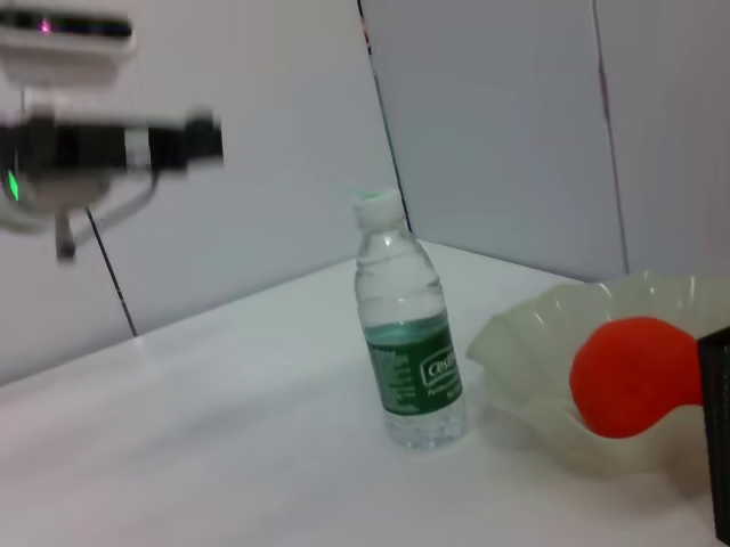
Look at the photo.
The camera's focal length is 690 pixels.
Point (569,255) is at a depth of 714 millimeters.
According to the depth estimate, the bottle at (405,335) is 454 millimeters from the camera.
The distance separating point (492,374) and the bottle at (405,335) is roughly 67 millimeters.
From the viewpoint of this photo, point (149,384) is 716 millimeters away.
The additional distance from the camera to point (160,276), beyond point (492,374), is 426 millimeters.
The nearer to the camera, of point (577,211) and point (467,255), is point (577,211).
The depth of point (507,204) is 781 millimeters.
